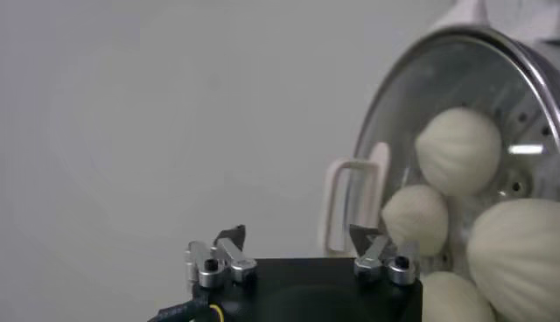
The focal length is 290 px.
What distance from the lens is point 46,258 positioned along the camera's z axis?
0.514m

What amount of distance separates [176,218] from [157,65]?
28.3 cm

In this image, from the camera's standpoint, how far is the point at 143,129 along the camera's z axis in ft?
1.716

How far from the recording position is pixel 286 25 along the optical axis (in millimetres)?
543

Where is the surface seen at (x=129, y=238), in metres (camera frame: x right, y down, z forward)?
(-0.281, 0.136, 0.522)

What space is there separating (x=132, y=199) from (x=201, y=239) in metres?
0.145

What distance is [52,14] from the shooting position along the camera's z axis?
512 millimetres

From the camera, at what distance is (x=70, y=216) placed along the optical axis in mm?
516

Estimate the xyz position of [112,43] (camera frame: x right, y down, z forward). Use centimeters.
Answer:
(-31.1, -22.0, 52.0)

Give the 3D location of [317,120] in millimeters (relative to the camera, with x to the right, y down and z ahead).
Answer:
(65, -82, 546)

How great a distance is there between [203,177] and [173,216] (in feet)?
0.296

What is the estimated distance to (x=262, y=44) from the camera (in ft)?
1.770

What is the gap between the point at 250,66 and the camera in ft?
1.763

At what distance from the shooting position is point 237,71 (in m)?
0.536

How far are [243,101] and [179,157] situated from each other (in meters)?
0.156

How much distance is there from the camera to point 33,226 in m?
0.513

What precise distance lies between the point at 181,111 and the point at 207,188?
0.149m

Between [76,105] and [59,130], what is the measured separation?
0.055 m
